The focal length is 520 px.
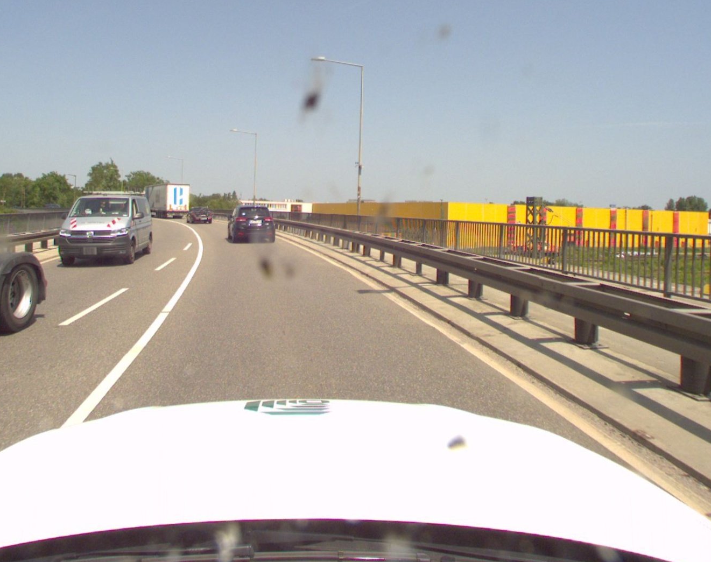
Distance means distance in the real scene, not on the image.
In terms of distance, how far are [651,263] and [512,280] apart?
3.46 m

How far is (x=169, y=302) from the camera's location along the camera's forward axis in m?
7.98

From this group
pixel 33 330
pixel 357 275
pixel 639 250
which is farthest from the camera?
pixel 357 275

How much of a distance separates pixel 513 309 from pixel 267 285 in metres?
4.58

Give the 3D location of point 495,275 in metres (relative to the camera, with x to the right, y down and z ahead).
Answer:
(1.67, -0.09, 6.85)

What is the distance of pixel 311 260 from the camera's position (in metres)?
14.1

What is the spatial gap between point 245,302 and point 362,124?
64.2 feet

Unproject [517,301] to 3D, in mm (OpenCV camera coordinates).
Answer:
(1935, 213, 6916)

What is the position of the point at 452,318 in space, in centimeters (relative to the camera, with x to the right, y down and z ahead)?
(114, 43, 684)

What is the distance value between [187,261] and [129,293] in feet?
18.7

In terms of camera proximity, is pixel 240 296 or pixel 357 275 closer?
pixel 240 296

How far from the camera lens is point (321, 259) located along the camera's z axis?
14436 millimetres

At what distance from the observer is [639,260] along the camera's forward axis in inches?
353

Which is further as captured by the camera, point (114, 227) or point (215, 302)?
point (114, 227)

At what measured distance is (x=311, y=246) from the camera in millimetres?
18681

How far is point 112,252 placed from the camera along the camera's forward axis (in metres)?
13.3

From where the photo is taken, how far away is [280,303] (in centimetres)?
790

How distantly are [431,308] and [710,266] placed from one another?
363cm

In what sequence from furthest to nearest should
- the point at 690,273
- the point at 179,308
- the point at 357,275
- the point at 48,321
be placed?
the point at 357,275, the point at 690,273, the point at 179,308, the point at 48,321

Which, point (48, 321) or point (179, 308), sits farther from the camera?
point (179, 308)

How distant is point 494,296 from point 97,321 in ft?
18.3

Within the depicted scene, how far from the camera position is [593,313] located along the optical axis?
5000mm

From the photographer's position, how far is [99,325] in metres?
6.31
